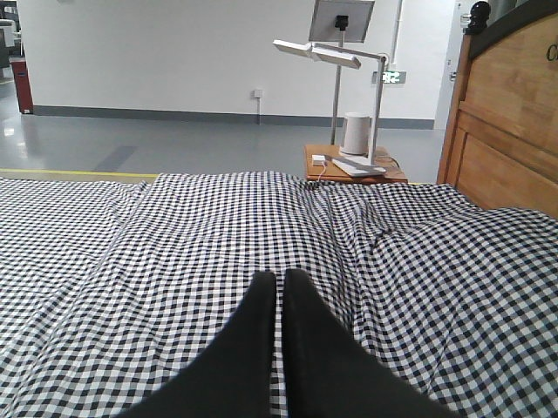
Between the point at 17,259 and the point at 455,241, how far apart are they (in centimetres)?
98.4

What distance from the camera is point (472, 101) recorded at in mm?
1340

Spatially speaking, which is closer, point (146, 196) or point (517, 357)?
point (517, 357)

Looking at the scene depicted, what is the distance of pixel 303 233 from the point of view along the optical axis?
100.7 cm

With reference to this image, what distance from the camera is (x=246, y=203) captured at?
1177 millimetres

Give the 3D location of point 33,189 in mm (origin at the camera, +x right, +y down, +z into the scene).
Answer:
(-819, -19, 1442)

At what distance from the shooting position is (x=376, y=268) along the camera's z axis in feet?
3.07

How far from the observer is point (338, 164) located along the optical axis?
179.9 centimetres

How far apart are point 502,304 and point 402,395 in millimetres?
723

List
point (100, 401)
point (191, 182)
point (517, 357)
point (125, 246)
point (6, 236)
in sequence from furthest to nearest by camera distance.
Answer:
point (191, 182) → point (6, 236) → point (125, 246) → point (517, 357) → point (100, 401)

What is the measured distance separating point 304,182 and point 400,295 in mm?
649

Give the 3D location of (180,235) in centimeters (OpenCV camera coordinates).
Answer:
(-23.8, 9.7, 103.4)

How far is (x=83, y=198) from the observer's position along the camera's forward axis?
137.9cm

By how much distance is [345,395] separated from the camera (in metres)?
0.06

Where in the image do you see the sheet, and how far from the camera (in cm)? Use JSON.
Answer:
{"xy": [218, 225], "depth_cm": 106.0}

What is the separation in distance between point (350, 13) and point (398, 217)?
1185 millimetres

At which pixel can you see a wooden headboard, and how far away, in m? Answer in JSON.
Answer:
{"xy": [510, 114], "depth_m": 1.111}

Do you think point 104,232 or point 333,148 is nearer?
point 104,232

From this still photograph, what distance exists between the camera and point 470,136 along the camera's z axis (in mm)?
1371
